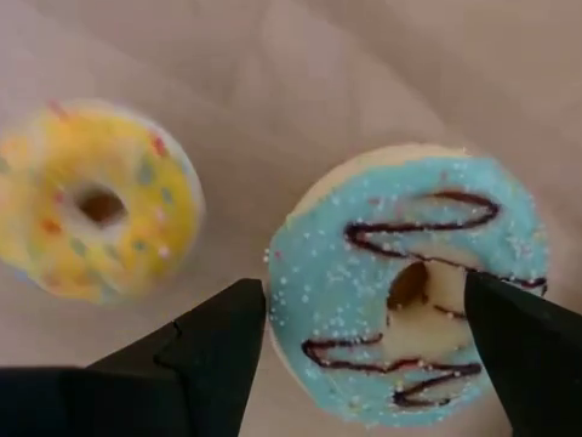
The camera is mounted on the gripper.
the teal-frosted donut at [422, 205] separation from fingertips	3.0cm
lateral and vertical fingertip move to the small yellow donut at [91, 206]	left: 7.1cm; up: 2.4cm
